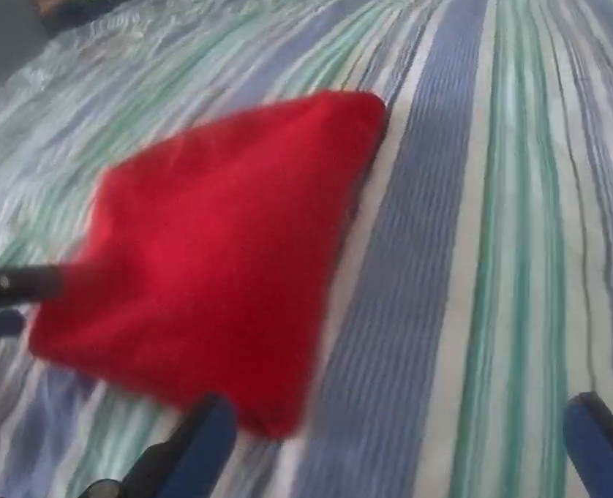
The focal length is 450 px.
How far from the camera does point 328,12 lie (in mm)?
615

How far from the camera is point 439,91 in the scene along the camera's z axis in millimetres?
356

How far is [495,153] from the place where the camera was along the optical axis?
285 millimetres

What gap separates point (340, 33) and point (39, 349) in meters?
0.478

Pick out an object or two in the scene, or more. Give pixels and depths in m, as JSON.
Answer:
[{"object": "striped bed", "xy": [538, 209], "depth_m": 0.243}]

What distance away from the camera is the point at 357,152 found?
0.305 metres

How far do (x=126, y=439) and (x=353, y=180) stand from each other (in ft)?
0.689

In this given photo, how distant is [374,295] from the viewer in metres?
0.236

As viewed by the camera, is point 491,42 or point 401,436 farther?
point 491,42

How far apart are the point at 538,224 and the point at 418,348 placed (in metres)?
0.106

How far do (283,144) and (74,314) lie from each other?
0.586 feet

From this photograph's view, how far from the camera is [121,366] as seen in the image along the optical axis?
23.0 centimetres

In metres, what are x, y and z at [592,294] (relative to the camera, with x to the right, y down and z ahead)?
(0.147, 0.023, 0.198)

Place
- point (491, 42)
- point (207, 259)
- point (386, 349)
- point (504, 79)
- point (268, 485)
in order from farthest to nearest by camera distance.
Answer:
point (491, 42)
point (504, 79)
point (207, 259)
point (386, 349)
point (268, 485)

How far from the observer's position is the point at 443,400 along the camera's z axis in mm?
186

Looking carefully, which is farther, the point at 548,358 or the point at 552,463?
the point at 548,358

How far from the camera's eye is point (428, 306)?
0.731 ft

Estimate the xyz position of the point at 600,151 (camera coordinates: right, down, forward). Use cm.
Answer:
(20.2, -7.3, 26.1)
